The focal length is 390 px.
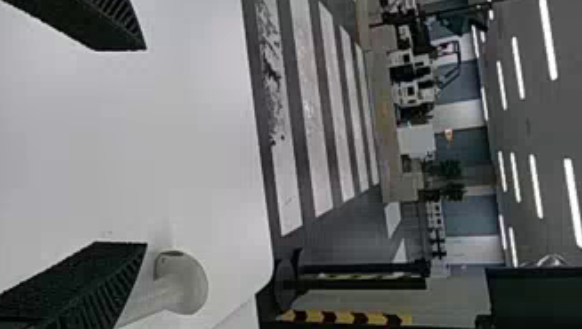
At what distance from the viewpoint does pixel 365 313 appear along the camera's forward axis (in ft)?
7.637

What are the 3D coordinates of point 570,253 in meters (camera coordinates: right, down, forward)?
(4.312, 1.370, 6.111)

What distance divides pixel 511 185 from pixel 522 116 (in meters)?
3.104

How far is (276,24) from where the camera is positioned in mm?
2966

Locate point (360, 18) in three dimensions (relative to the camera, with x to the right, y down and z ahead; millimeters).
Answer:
(1162, -2462, 6403)

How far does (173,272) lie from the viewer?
421 mm

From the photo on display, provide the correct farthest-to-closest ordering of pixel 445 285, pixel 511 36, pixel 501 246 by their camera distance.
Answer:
pixel 501 246
pixel 511 36
pixel 445 285

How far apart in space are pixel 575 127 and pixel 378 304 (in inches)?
168.41

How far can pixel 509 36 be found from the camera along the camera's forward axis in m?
8.032

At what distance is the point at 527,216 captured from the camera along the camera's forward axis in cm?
886.0

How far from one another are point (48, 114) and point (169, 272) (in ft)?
0.664

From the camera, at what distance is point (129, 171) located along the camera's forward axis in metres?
0.442

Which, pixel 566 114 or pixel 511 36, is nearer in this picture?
pixel 566 114

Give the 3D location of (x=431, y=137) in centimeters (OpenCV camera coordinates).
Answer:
(315.4, -61.1, 874.7)

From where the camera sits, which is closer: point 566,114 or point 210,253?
point 210,253

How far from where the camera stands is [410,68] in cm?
891.7

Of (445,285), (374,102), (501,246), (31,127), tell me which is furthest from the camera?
(501,246)

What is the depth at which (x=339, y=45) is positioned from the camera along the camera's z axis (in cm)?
486.8

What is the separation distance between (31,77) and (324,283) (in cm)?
223.5

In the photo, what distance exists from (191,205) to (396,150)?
737.7 cm

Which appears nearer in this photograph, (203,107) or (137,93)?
(137,93)

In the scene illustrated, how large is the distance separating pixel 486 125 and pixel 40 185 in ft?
48.934

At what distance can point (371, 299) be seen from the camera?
2.707 metres
